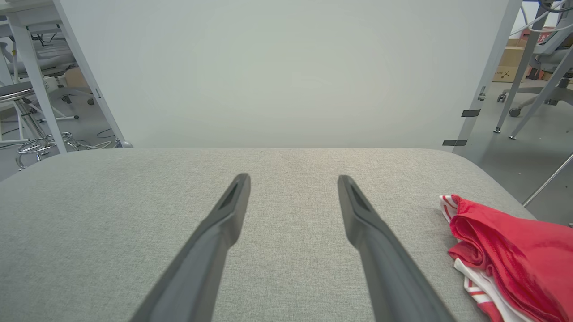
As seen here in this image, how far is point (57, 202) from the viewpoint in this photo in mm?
376

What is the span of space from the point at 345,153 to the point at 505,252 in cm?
30.4

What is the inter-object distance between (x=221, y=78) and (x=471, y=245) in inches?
26.26

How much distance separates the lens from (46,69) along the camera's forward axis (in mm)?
1950

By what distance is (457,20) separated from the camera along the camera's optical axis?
1.572 feet

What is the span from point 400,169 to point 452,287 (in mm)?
226

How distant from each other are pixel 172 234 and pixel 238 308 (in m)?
0.142

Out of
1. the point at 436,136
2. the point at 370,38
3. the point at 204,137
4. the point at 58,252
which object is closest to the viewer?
the point at 58,252

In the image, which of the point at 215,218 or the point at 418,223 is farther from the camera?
the point at 418,223

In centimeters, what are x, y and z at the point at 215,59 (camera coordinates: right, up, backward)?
(-20.3, 28.5, -62.5)

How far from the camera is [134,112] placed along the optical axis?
2.574 feet

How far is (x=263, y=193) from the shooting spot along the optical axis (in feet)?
1.195

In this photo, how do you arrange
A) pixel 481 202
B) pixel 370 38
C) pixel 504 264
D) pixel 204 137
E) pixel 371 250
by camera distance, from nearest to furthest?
pixel 371 250 < pixel 504 264 < pixel 481 202 < pixel 370 38 < pixel 204 137

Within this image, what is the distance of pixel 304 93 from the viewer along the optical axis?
2.092 ft

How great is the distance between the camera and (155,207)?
0.348 meters

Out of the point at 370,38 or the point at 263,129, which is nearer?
the point at 370,38

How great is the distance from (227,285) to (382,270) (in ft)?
0.747

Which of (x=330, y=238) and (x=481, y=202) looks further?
(x=481, y=202)

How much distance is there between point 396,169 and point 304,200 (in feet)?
0.654

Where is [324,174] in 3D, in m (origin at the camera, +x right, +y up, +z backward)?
(0.071, -0.028, -0.408)

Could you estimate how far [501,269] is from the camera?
0.213 m

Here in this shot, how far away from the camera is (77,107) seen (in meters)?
2.300

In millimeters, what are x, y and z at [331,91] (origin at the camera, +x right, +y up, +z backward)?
(129, 193, -620)
